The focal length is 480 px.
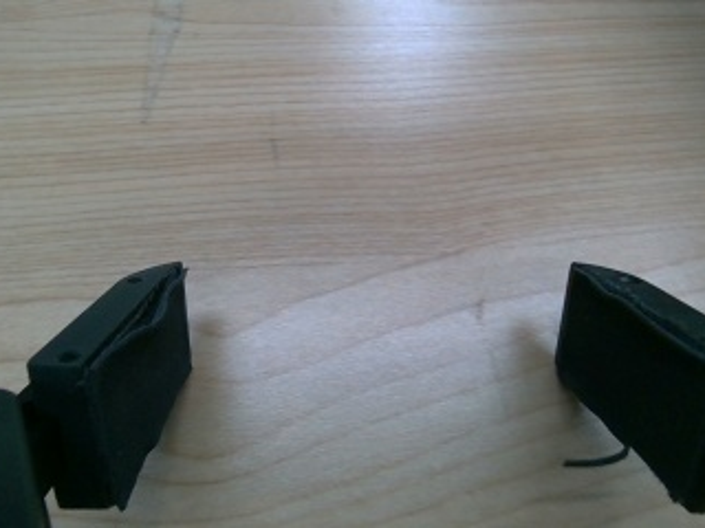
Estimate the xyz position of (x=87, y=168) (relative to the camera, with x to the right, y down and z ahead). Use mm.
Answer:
(-70, -25, 123)

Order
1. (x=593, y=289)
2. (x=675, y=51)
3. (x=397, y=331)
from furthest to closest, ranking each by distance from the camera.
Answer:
(x=675, y=51)
(x=397, y=331)
(x=593, y=289)

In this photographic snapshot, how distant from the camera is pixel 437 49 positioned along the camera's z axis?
146mm

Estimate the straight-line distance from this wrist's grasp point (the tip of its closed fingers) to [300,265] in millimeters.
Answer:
19

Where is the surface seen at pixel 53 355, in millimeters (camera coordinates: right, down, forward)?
(-39, 12, 60)

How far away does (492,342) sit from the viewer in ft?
0.347

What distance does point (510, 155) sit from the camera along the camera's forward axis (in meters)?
0.129

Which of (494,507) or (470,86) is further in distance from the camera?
(470,86)

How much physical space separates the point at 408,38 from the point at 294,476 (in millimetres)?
128

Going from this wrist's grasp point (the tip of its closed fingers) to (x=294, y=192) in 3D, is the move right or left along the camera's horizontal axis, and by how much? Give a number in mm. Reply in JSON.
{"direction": "left", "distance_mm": 20}

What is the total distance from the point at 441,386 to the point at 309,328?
0.101 feet

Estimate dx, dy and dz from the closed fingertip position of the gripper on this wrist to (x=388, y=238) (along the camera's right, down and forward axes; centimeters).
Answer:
(0.4, -1.4, 0.3)

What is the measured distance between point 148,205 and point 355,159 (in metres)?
0.054

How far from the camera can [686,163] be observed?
12.9 centimetres

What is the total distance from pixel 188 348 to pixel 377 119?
0.079m

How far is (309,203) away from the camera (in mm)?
120

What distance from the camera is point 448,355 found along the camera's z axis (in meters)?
0.104

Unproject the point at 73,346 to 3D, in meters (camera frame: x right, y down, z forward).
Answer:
(-0.037, 0.011, 0.062)

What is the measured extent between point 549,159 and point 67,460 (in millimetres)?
124

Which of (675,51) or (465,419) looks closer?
(465,419)

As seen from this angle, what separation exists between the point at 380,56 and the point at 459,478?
0.117m

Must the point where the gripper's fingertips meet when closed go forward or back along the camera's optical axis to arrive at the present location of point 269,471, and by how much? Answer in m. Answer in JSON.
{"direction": "back", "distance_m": 0.021}

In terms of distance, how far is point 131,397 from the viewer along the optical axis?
0.223 ft

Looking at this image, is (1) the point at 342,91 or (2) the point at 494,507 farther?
(1) the point at 342,91

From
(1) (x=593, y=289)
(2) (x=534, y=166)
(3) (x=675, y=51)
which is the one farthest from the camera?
(3) (x=675, y=51)

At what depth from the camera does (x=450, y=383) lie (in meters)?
0.101

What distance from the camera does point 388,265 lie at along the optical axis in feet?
0.372
